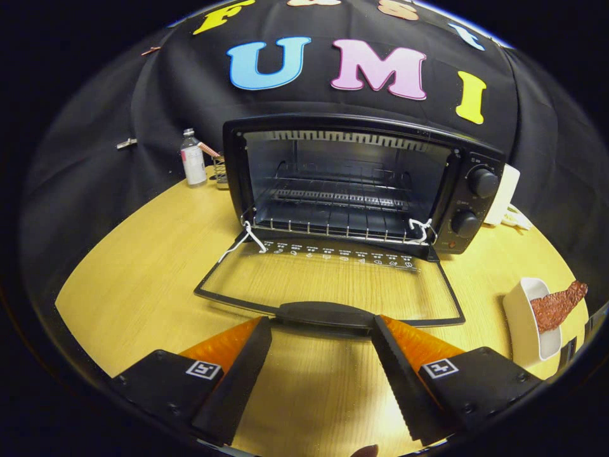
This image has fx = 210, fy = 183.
Is the small rack at (219, 171) in excess of 11 in from the lens? Return JSON.
Answer: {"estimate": true}
How far does the toaster oven door at (330, 279) lie from the point of view of this shot, in inches? Return JSON.
Answer: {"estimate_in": 9.9}
which is deeper point (480, 273) or the small bottle at (193, 158)
Return JSON.
Answer: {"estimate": "small bottle at (193, 158)"}
